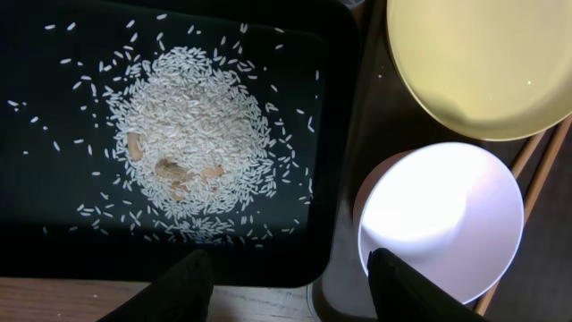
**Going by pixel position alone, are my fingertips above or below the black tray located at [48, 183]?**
below

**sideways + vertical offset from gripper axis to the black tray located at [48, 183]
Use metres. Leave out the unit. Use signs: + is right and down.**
-0.170, 0.032

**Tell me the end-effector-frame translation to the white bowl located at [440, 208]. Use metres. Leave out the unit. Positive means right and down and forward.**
0.126, 0.068, 0.127

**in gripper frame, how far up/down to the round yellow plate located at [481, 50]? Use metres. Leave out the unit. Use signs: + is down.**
-0.051

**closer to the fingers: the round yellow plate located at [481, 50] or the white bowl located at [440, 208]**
white bowl

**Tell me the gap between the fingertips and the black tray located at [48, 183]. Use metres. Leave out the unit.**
0.202

